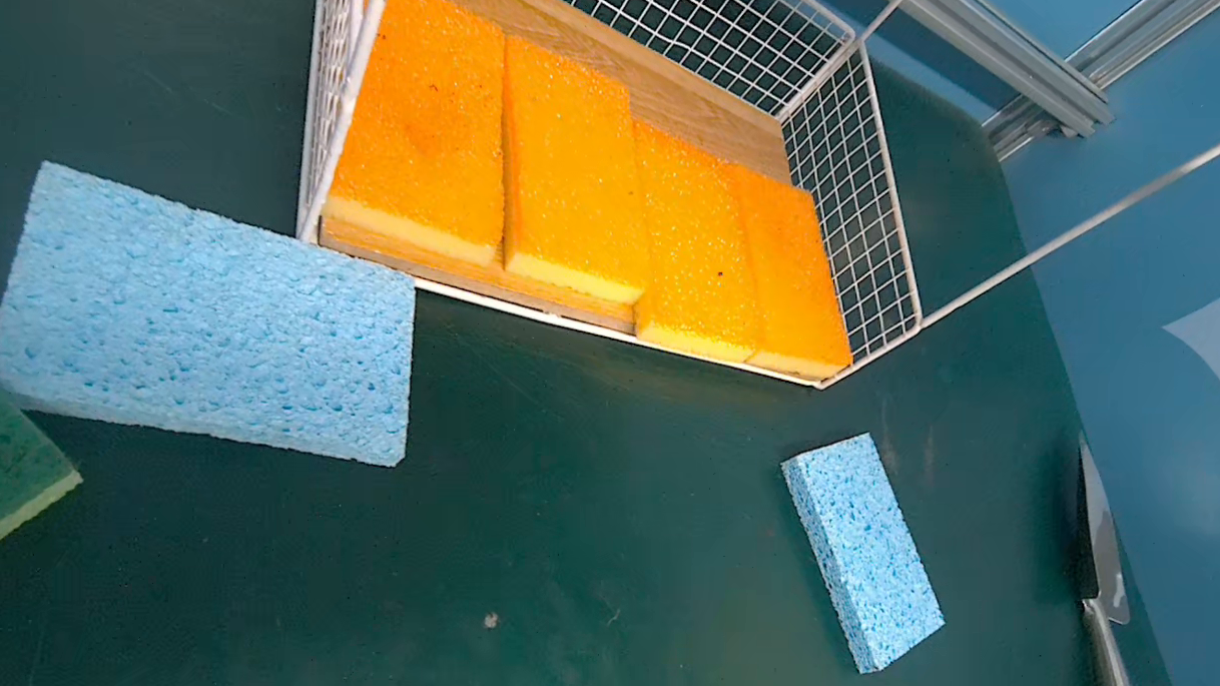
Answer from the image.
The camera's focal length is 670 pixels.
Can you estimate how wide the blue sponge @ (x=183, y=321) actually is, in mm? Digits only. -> 71
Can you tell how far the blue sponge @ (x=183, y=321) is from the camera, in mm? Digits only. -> 220
